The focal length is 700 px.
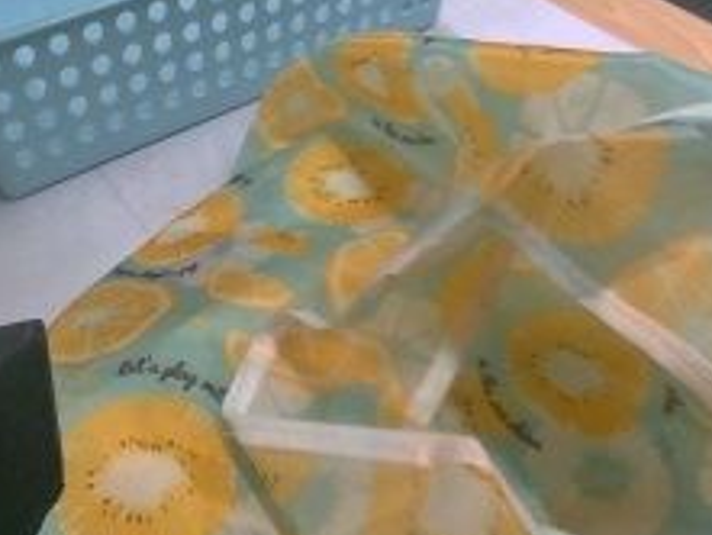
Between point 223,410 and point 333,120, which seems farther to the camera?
point 333,120

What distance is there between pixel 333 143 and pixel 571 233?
0.442ft

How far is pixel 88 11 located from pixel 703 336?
0.252m

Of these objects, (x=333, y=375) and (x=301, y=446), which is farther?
(x=333, y=375)

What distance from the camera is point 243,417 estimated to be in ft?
0.611

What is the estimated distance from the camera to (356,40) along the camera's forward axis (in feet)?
0.858

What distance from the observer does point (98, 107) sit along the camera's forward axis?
1.041ft

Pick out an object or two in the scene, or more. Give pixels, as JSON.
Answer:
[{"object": "creased clear panel", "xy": [459, 417]}]

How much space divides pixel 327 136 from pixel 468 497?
176 mm

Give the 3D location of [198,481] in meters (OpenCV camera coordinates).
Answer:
(-0.041, 0.055, 0.177)

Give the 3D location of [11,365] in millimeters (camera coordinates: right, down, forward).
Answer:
(-38, 11, 75)

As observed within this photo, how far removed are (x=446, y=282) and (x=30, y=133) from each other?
0.686ft

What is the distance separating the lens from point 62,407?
7.19 inches

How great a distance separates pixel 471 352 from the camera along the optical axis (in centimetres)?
21.1

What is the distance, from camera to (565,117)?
0.189 meters

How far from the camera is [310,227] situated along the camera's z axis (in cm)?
25.5

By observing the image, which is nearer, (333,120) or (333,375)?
(333,375)

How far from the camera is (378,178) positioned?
273 mm
